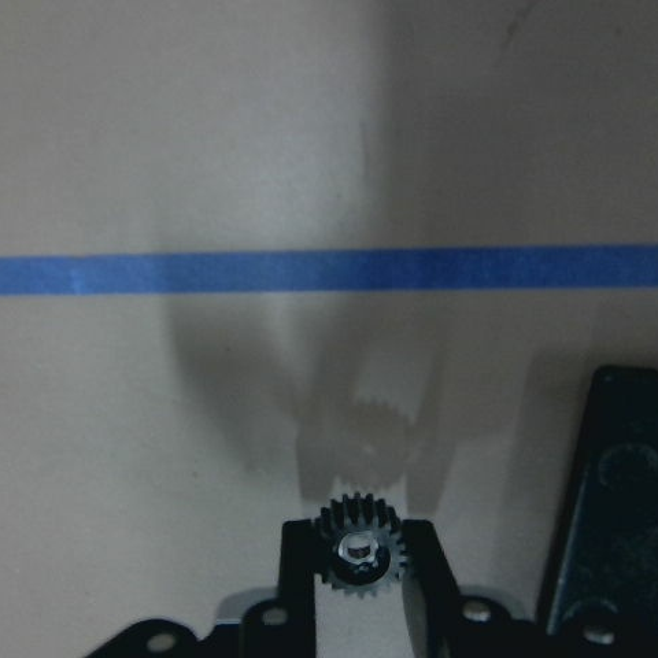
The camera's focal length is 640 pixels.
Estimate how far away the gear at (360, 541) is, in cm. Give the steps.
Actual size ~ 2.3 cm
Endpoints: (355, 494), (367, 592)
Size in the image = sqrt((367 - 355)**2 + (592 - 494)**2) = 99 px
Distance = focal length * actual size / size in the image = 640 * 2.3 / 99 = 14.9 cm
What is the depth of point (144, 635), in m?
0.104
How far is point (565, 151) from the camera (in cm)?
13.0
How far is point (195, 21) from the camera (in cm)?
12.8
